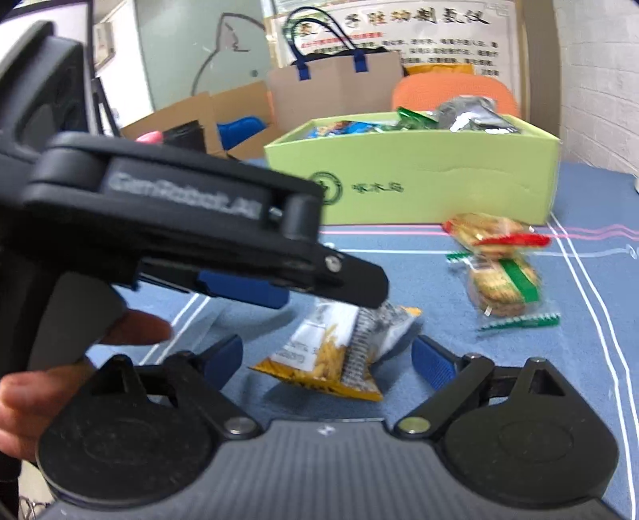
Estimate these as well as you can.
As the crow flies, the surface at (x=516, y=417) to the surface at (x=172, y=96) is 177.1 cm.
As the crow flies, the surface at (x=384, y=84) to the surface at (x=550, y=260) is 78.4 cm.
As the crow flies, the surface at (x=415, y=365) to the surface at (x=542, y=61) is 119.8 cm.
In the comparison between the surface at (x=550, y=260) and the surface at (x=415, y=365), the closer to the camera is the surface at (x=415, y=365).
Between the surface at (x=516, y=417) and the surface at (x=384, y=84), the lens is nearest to the surface at (x=516, y=417).
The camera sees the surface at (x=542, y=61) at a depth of 66.3 cm.
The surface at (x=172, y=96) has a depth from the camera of 124.1 cm.
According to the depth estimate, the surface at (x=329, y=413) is 14.2 cm from the camera.
